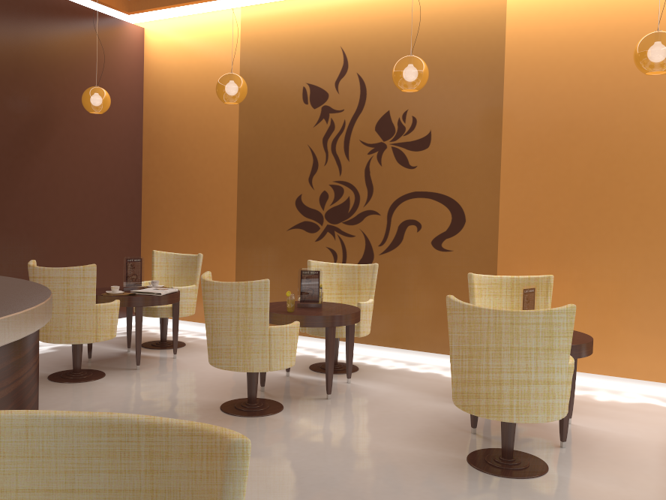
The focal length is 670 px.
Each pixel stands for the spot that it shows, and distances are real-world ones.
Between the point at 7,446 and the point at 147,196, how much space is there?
7.26 meters

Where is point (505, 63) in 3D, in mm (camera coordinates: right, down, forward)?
(1645, -1774, 6330)

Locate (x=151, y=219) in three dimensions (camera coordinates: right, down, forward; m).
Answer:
(-2.34, -0.39, 8.50)

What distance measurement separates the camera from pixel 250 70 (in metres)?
7.70

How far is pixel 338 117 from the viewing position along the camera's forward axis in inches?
283

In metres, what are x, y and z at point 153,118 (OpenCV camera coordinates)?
(-2.29, -1.67, 8.43)

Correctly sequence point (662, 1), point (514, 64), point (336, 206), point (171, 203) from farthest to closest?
point (171, 203) > point (336, 206) > point (514, 64) > point (662, 1)

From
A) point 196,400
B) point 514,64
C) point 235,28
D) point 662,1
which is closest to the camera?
point 196,400

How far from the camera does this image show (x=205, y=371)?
242 inches

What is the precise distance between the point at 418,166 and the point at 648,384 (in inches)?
115

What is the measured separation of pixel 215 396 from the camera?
532 cm

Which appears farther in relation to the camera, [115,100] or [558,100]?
[115,100]

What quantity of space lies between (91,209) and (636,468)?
6.28m

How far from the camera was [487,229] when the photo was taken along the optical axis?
21.2 feet

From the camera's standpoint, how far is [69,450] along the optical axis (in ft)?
5.20

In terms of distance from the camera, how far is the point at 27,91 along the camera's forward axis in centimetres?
692

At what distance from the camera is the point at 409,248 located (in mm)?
6853

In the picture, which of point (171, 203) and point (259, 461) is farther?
point (171, 203)

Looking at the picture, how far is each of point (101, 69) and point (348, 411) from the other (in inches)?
207

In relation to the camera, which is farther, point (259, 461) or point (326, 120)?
point (326, 120)

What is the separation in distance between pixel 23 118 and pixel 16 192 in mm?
778

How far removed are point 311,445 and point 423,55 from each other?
13.7ft

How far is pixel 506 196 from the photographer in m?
6.37
